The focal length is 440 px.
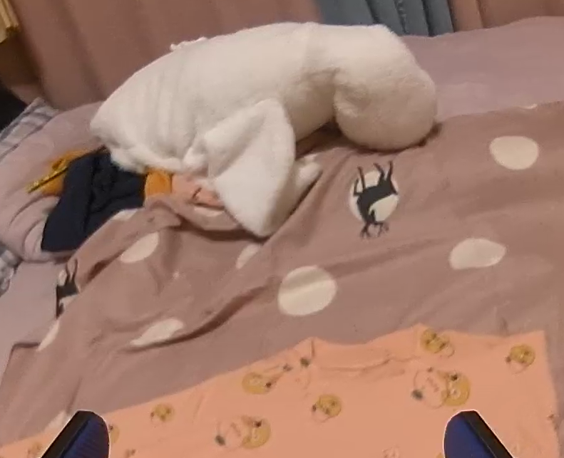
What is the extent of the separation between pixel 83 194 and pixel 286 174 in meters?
0.396

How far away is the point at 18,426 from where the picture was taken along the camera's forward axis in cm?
44.1

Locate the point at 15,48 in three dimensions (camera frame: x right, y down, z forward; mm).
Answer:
(-993, -725, 1357)

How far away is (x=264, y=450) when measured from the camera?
0.341 meters

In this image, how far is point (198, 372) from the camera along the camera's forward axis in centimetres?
45.2

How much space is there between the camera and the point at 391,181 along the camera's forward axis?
566 millimetres

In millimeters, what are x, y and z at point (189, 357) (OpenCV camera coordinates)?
(-105, 143, 475)

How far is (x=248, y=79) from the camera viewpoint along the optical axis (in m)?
0.579

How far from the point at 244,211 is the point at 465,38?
2.702 ft

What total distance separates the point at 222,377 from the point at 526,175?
0.440 m

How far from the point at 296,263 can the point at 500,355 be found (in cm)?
26.9

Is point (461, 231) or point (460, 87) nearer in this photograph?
point (461, 231)

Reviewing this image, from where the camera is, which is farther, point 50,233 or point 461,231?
point 50,233

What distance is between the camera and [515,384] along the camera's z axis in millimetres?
310

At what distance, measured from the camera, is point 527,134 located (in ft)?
1.748

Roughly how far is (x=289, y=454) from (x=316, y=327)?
15.1 cm

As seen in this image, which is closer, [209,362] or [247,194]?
[209,362]

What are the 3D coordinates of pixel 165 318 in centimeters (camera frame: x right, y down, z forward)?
(-14.9, 11.3, 54.3)

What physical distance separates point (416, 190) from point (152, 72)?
1.637ft

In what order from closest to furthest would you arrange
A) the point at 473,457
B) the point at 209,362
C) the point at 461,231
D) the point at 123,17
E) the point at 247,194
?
the point at 473,457 < the point at 209,362 < the point at 461,231 < the point at 247,194 < the point at 123,17

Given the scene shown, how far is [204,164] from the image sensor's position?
24.83 inches

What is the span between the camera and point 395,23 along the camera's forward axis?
115.6 centimetres

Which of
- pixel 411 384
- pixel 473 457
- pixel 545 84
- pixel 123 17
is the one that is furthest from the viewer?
pixel 123 17
